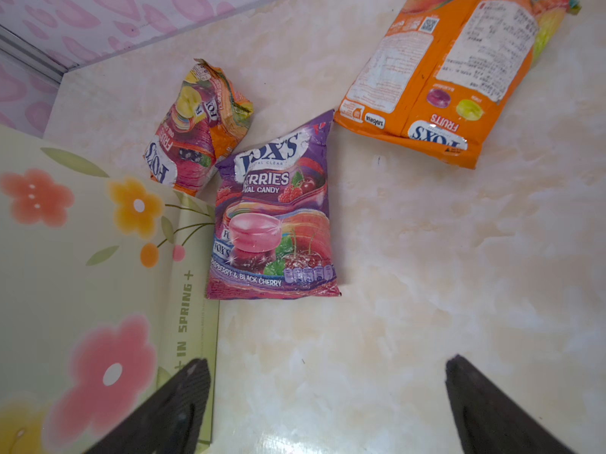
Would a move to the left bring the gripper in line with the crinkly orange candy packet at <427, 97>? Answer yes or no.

No

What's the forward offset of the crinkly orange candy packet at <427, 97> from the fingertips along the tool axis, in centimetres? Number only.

15.2

